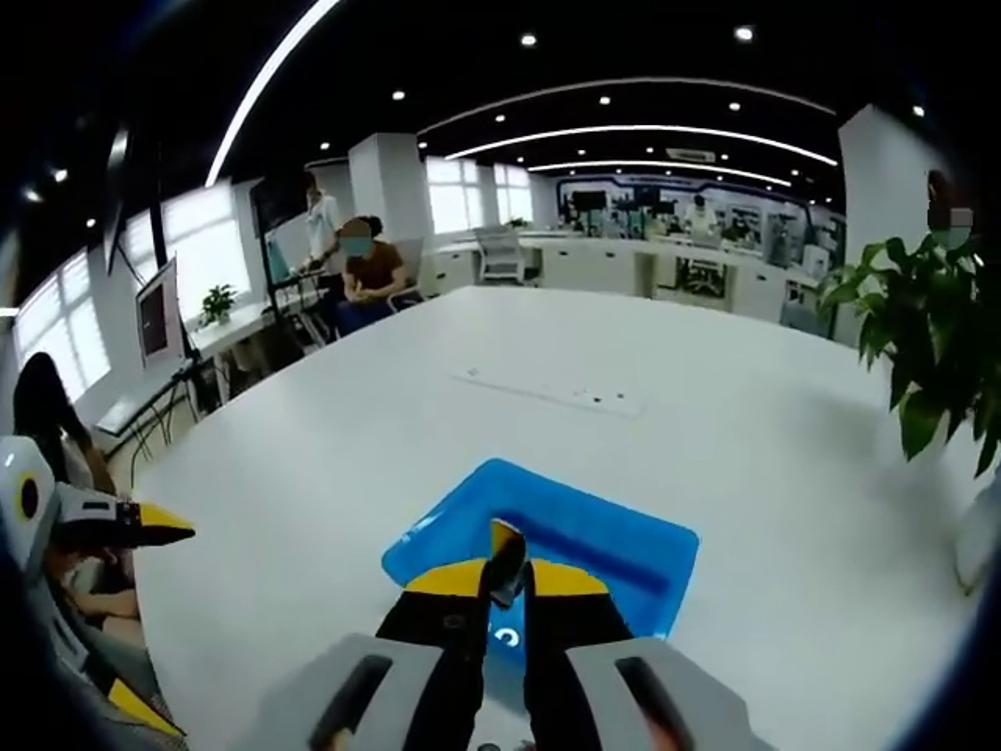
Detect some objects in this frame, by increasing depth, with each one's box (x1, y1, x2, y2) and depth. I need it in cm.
- blue plastic tray: [382, 458, 699, 663]; 19.9 cm
- white power strip: [454, 366, 643, 418]; 40.0 cm
- computer monitor: [250, 167, 308, 236]; 121.7 cm
- white cabinet: [730, 264, 787, 322]; 169.3 cm
- office chair: [386, 280, 424, 313]; 209.3 cm
- white desk: [433, 236, 820, 289]; 219.6 cm
- white cabinet: [543, 247, 644, 296]; 231.5 cm
- office chair: [474, 225, 526, 285]; 273.8 cm
- white cabinet: [433, 250, 479, 294]; 315.5 cm
- computer monitor: [633, 186, 660, 208]; 400.3 cm
- computer monitor: [572, 191, 607, 213]; 431.2 cm

